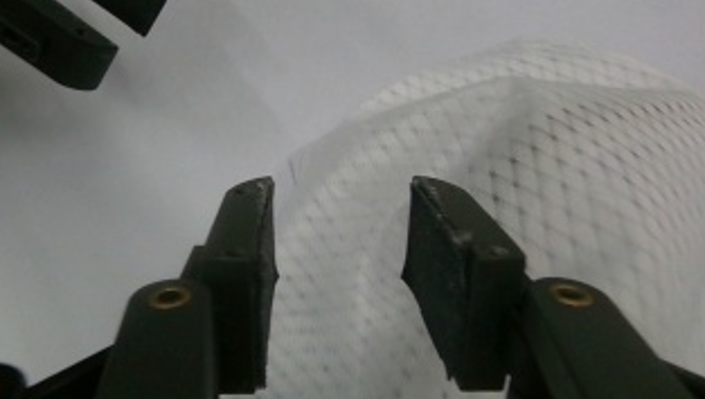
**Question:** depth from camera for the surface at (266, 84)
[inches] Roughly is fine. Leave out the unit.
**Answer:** 9

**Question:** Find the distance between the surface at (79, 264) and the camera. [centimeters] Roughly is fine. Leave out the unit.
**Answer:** 19

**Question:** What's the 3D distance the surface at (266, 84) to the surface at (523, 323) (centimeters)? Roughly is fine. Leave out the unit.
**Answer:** 19

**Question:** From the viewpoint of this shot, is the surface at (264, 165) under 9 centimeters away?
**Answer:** No.

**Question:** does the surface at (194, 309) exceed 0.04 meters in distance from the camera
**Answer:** Yes.

